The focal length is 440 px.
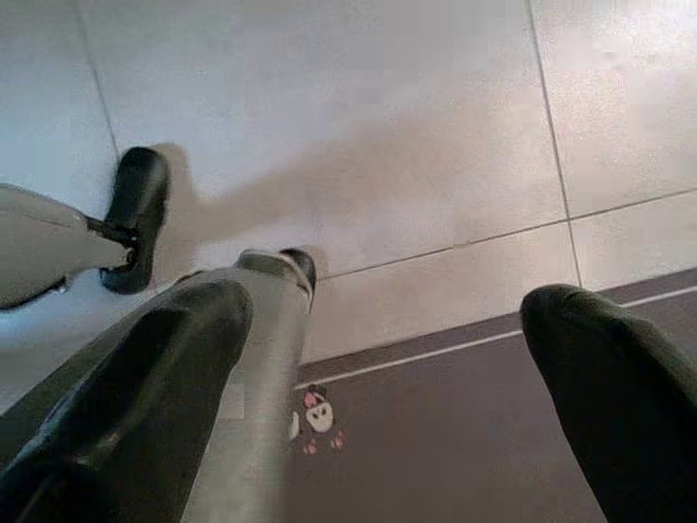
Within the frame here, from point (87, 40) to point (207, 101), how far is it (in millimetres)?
165

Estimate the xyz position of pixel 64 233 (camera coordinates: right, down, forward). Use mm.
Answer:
(-245, -19, 380)

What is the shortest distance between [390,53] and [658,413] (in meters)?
0.571

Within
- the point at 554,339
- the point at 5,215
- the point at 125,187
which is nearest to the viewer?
the point at 554,339

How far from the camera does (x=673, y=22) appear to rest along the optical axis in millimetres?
558

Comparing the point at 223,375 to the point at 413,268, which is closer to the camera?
the point at 223,375

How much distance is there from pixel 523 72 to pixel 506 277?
271 millimetres

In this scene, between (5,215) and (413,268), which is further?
(413,268)

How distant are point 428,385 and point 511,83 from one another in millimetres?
419

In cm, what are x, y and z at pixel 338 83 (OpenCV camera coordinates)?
(-1.4, -22.0, 56.5)

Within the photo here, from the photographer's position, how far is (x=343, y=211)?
0.593 metres

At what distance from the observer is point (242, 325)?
0.106m

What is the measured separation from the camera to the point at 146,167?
565mm

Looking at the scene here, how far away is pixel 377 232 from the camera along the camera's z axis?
599 mm

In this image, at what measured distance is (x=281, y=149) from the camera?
0.578 meters

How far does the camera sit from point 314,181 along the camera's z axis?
0.585m

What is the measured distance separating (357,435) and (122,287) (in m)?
0.376

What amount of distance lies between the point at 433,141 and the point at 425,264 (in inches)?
6.48

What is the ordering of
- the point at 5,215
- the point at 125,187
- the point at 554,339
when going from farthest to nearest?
1. the point at 125,187
2. the point at 5,215
3. the point at 554,339

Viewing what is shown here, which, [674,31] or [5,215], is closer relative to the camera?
[5,215]

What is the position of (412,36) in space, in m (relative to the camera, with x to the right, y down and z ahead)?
(0.080, -0.278, 0.558)

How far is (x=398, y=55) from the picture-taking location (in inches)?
22.10

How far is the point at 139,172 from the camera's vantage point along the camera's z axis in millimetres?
563
